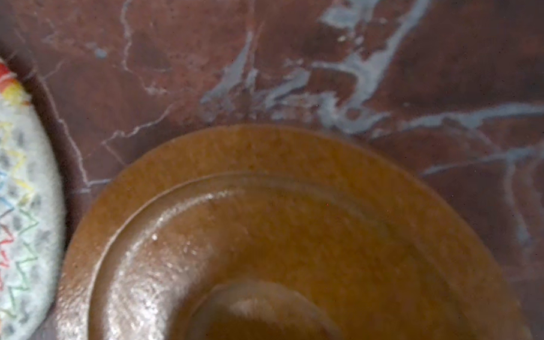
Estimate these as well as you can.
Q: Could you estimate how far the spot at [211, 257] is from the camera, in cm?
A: I'd say 9.7 cm.
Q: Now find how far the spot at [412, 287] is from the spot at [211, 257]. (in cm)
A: Best guess: 4.4 cm.
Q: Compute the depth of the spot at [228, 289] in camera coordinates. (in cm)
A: Maybe 9.9 cm.
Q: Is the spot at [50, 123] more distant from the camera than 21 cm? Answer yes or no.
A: no
